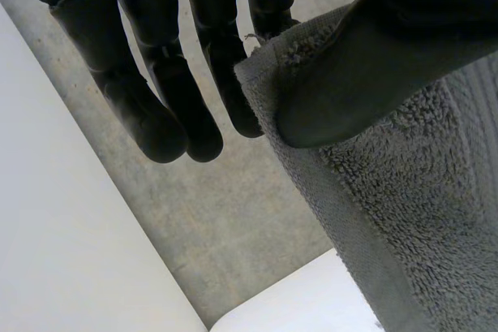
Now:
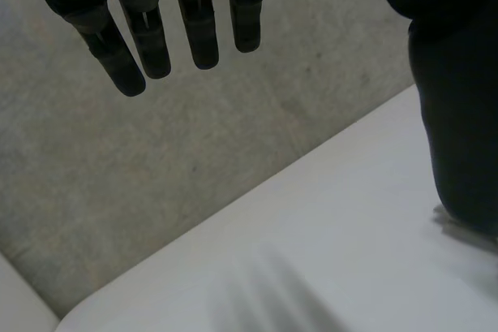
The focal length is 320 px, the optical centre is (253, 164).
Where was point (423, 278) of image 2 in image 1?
out of view
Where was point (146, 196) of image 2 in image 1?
[280, 223]
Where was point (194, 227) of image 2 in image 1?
[322, 254]
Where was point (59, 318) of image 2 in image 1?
[207, 328]
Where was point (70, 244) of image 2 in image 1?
[217, 263]
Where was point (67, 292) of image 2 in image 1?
[213, 305]
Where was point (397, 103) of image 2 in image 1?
out of view
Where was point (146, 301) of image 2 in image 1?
[295, 319]
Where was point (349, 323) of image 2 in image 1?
out of view
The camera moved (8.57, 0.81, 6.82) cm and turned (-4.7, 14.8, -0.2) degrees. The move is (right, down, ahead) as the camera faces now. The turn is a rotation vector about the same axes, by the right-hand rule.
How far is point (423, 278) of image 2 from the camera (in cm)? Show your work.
In image 1: out of view, so can't triangulate
Depth by eye ≈ 24.0 cm
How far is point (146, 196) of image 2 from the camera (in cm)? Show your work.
In image 1: (280, 223)
Lens distortion: small
Corrected for the turn = (280, 223) rotated by (4.7, -14.8, 0.2) degrees = (197, 197)
Disparity in x = 197 - 146 = 51 px
Pixels from centre = 197 - 253 = -56 px
Depth = (focal length × move right - pixels from centre × move ahead) / disparity = (320 × 8.57 - (-56) × 6.82) / 51 = (2742.4 - (-381.92)) / 51 = 3124.32 / 51 = 61.3 cm
